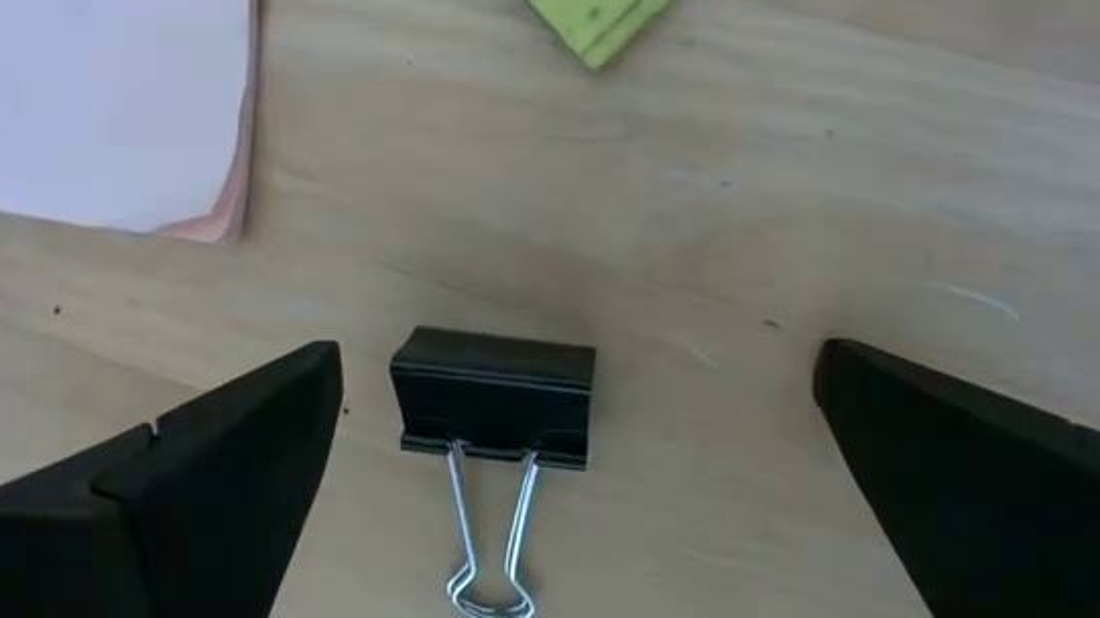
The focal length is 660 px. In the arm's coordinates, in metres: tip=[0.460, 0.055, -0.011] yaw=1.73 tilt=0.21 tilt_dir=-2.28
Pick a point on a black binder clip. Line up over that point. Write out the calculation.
Black binder clip: pixel (495, 393)
Going straight down, the gripper lands at: (580, 367)
Error right in the picture ~ -0.012 m
Error up in the picture ~ 0.001 m
Picture right, in the arm's axes = (cos(yaw), sin(yaw)) = (cos(1.73), sin(1.73)) = (-0.159, 0.987)
Picture up, in the arm's axes = (-sin(yaw), cos(yaw)) = (-0.987, -0.159)
Move = error right * picture right + error up * picture up = -0.012 * (-0.159, 0.987) + 0.001 * (-0.987, -0.159) = (0.001, -0.012) m
Goal = tip + move = (0.460, 0.055) + (0.001, -0.012) = (0.461, 0.043) m
Length of the move = sqrt(0.001**2 + (-0.012)**2) = 0.012 m
Lined up before the move (within 0.02 m)? 0.012 < 0.02, so yes
